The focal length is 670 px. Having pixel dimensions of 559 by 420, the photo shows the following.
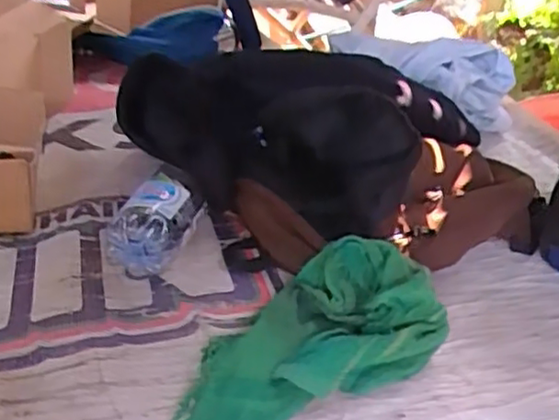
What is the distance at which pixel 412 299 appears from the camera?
2.151 feet

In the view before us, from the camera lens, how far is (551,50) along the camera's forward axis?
243.8 cm

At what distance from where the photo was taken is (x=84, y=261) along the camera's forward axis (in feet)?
2.560

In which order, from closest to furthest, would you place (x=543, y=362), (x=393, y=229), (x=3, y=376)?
(x=3, y=376)
(x=543, y=362)
(x=393, y=229)

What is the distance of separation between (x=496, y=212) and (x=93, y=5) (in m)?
0.994

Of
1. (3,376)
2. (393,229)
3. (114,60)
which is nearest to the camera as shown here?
(3,376)

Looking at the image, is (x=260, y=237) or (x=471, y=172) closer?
(x=260, y=237)

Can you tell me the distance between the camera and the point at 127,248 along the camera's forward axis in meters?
0.733

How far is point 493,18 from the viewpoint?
2.528 metres

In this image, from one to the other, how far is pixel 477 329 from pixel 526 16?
216.3 cm

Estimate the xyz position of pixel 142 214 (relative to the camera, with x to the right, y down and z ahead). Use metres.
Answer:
(-0.157, 0.005, 0.758)

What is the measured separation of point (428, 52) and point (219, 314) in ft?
2.261

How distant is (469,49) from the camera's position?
1199 millimetres

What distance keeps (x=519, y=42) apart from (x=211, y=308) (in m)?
2.341

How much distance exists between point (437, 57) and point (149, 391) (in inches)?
32.46

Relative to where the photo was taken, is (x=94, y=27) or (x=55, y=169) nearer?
(x=55, y=169)

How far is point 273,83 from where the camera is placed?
881 millimetres

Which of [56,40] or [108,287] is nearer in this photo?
[108,287]

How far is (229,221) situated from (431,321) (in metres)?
0.313

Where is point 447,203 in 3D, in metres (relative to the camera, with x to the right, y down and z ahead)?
(0.223, -0.009, 0.905)

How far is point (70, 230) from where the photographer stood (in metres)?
0.831

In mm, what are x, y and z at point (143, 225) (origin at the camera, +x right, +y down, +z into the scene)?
(-156, 17, 763)

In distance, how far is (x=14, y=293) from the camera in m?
0.736
